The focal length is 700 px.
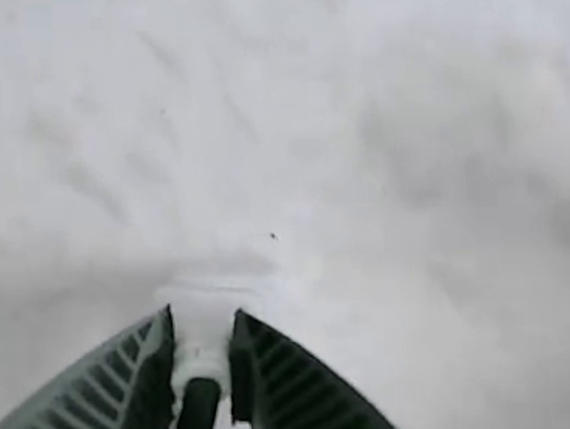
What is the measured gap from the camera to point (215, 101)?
0.615 ft

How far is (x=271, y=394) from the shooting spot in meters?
0.113

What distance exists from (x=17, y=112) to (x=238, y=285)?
0.250ft

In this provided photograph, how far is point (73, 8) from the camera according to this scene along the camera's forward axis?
0.185m

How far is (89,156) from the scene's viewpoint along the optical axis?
7.36 inches

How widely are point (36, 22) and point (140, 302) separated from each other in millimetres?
81

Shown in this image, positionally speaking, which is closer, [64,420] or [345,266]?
[64,420]

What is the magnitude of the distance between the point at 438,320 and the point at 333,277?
3.0 centimetres

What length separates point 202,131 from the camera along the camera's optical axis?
18.8 centimetres

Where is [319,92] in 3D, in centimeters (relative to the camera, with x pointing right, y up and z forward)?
(0.9, 3.3, 18.8)

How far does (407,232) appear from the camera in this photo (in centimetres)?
19.0

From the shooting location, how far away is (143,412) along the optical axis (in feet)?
0.362

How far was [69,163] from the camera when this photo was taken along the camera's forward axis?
0.187 metres

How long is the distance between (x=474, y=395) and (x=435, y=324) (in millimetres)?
21

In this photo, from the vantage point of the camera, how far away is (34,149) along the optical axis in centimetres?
18.6

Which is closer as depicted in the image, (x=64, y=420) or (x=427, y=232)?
(x=64, y=420)

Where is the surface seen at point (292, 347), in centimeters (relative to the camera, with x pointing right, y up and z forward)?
(0.1, -2.3, 12.4)

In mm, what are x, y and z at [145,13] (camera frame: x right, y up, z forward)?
(-38, 54, 186)

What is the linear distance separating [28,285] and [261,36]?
9.3cm

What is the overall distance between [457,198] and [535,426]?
0.209 ft
